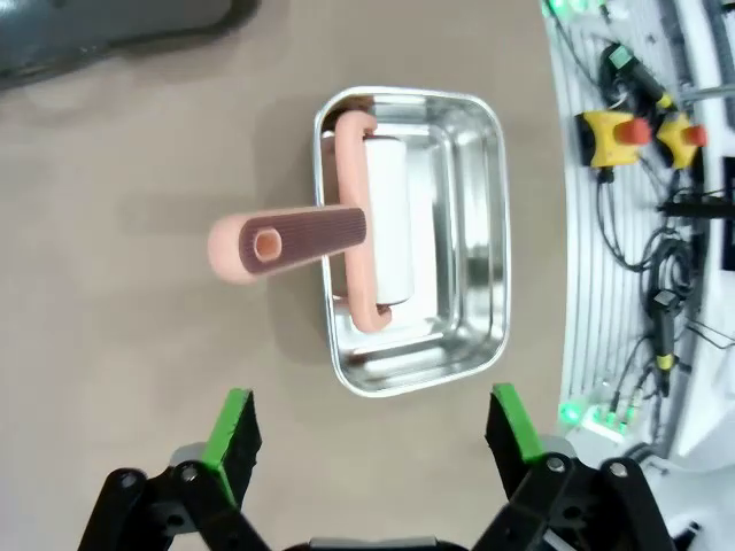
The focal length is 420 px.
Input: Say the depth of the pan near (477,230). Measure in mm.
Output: That's 297 mm.
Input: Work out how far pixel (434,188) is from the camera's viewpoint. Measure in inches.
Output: Depth: 12.1 in.
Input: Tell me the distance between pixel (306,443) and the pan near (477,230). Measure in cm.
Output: 20.7 cm or so.
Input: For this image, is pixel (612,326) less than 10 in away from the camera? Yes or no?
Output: no
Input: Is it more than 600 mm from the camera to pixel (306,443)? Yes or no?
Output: no
